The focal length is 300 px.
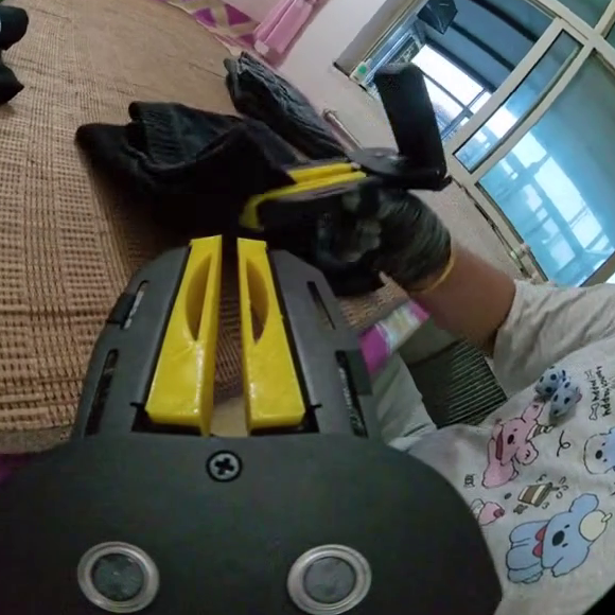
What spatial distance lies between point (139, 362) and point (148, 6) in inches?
60.12

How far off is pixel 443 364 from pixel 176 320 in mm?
1404

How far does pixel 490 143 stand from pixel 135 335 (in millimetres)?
1685

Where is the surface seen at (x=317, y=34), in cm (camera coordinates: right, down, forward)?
(17.0, -164.8, 136.8)

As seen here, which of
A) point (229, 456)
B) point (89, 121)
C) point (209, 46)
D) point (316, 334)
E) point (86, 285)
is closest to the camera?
point (229, 456)

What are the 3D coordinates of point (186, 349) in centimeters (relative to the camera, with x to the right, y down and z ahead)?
(-3.2, 1.2, 7.6)

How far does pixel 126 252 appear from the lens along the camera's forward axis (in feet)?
0.701

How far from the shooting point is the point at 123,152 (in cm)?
21.3

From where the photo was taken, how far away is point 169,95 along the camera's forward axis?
0.389 meters

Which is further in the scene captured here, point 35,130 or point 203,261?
point 35,130

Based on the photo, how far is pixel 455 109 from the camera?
146.85 inches

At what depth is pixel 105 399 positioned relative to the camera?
6.1cm

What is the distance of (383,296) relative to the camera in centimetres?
53.5

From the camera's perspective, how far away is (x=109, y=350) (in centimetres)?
6.9

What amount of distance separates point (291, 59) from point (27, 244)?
6.736 ft

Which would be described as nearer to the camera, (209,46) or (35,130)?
(35,130)

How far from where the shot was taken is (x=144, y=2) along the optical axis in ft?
2.347

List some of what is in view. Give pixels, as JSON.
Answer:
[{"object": "black jeans", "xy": [177, 148]}]
